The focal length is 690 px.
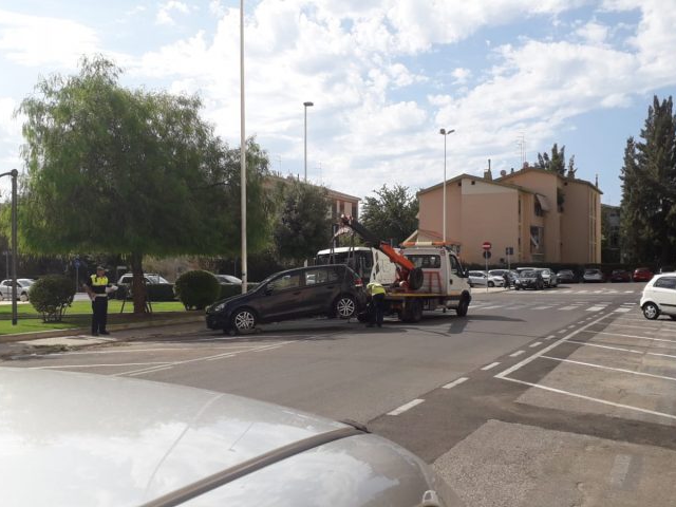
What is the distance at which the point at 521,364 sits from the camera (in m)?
11.4

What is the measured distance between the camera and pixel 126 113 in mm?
22269

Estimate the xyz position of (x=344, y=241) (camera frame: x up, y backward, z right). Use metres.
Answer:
(0.93, -53.19, 0.53)

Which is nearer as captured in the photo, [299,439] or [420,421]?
[299,439]

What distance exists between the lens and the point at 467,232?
223 feet

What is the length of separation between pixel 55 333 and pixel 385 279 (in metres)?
9.51

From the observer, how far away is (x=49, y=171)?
21.4 m

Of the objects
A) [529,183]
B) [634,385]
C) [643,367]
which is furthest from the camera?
[529,183]

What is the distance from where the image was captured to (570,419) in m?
7.25

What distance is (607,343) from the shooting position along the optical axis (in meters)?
14.8

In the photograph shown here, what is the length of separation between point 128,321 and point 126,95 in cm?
736

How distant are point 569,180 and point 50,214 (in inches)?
2601

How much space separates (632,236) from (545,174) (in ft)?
37.7

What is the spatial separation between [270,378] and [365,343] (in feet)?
17.0

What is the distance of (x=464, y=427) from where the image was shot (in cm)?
681

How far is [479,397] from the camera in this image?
8.40m

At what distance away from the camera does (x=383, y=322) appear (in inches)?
838

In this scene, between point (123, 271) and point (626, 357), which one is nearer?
point (626, 357)

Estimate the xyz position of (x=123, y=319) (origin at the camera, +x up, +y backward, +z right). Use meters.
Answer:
(-2.18, -22.95, -7.09)

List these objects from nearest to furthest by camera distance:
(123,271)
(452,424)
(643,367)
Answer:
(452,424) → (643,367) → (123,271)

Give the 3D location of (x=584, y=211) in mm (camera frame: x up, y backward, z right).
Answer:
(4653, -76631, 27515)

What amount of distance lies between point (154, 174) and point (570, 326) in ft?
43.6

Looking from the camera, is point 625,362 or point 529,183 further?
point 529,183
